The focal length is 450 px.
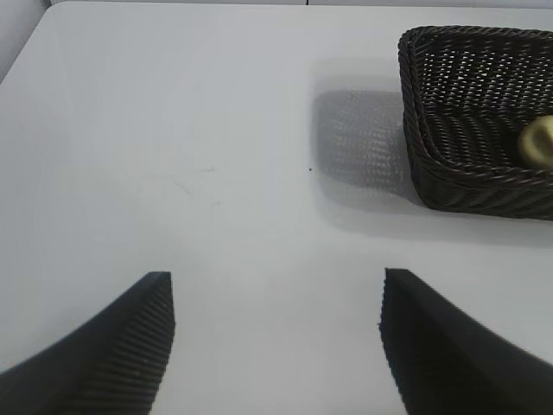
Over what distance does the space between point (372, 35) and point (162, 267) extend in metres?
0.43

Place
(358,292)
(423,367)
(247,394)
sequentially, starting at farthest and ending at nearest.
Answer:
(358,292) > (247,394) > (423,367)

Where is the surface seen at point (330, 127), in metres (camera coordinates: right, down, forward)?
(0.055, -0.078, 0.504)

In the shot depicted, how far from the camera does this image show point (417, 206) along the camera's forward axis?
1.434 ft

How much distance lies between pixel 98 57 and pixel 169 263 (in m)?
0.33

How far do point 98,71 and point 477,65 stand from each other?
0.44m

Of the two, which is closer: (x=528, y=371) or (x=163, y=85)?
(x=528, y=371)

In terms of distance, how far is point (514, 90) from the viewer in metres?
0.49

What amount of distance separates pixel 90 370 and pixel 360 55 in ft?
1.89

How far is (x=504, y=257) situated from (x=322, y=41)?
36.3 cm

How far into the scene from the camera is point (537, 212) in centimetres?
41.1

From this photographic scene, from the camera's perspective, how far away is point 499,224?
426 millimetres

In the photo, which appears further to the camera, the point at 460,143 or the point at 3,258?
the point at 460,143

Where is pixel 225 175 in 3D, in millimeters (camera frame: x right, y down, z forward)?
(-57, -22, 455)

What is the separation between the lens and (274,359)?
341mm

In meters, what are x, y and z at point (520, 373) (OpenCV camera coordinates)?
(0.039, 0.029, 0.073)

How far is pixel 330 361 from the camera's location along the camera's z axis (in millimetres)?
341

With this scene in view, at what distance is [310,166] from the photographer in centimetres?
46.6

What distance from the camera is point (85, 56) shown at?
1.866ft

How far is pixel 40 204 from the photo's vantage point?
423 millimetres

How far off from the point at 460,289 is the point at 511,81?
248mm

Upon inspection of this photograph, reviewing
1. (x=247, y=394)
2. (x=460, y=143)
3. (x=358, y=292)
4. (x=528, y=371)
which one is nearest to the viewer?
(x=528, y=371)

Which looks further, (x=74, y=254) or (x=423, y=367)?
(x=74, y=254)
